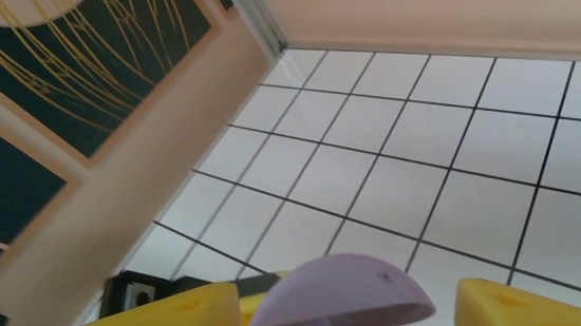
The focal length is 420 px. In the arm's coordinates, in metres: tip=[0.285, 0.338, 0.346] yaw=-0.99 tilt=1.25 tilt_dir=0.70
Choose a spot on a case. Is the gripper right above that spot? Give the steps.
Case: at (341, 307)
Going straight down, the gripper lands at: (348, 304)
Gap right in the image ≈ -0.002 m
Gap up in the image ≈ -0.001 m
Image right, in the arm's axes = (cos(yaw), sin(yaw)) = (cos(-0.99), sin(-0.99)) = (0.549, -0.836)
Image up, in the arm's axes = (-sin(yaw), cos(yaw)) = (0.836, 0.549)
Move = gap right · image right + gap up · image up = -0.002 · (0.549, -0.836) + (-0.001) · (0.836, 0.549) = (-0.002, 0.001) m
Goal = tip + move = (0.285, 0.338) + (-0.002, 0.001) = (0.283, 0.339) m
Distance to move = √((-0.002)² + 0.001²) = 0.002 m
Lined up (within 0.02 m)? 0.002 < 0.02, so yes
